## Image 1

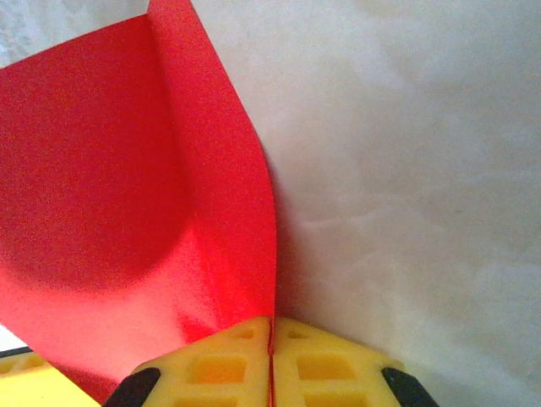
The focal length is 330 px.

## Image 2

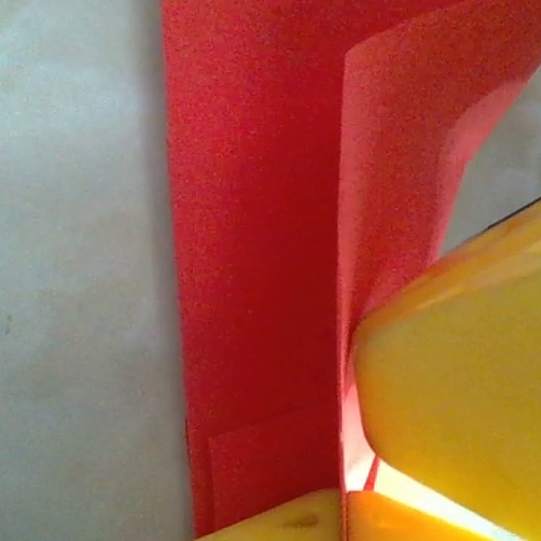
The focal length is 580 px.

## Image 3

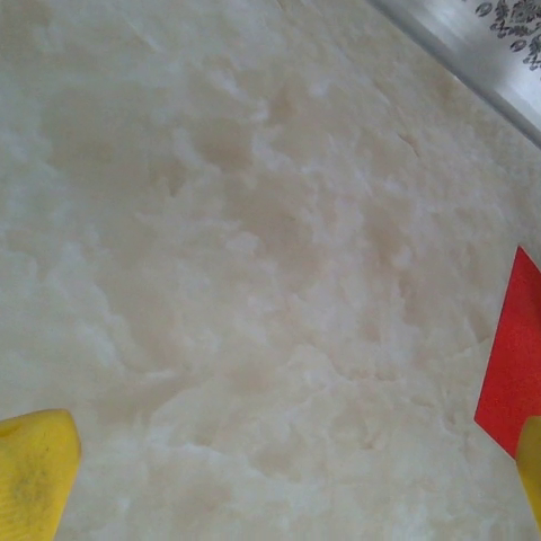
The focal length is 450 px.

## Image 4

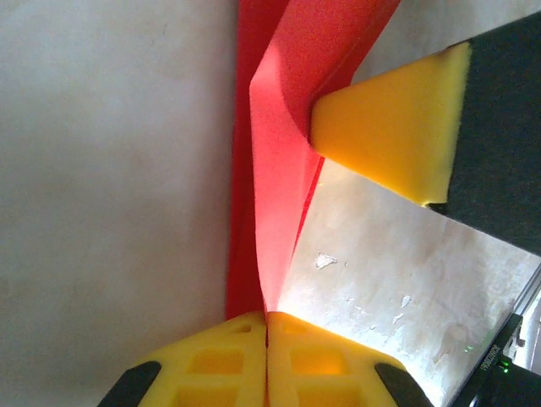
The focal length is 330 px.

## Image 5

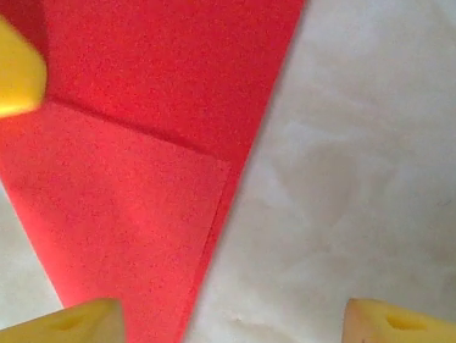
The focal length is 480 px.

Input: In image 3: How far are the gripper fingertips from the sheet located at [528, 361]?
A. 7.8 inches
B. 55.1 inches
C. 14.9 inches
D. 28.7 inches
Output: C. 14.9 inches
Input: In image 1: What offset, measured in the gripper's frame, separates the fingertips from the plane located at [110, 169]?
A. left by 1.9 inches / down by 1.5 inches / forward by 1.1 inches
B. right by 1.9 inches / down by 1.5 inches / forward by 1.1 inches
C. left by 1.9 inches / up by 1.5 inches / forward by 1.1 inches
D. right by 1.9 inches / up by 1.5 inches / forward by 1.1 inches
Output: C. left by 1.9 inches / up by 1.5 inches / forward by 1.1 inches
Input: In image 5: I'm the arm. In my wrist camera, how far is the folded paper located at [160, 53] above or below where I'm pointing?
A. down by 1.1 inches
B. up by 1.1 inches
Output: B. up by 1.1 inches
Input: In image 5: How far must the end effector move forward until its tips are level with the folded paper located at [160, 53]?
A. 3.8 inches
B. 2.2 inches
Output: A. 3.8 inches
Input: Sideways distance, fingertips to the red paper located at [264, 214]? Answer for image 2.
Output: Left by 0.5 inches.
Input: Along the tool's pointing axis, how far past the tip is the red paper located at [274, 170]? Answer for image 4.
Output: 0.6 inches.
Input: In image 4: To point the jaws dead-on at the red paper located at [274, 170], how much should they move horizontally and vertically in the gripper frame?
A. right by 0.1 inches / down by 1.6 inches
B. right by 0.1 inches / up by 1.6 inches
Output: B. right by 0.1 inches / up by 1.6 inches
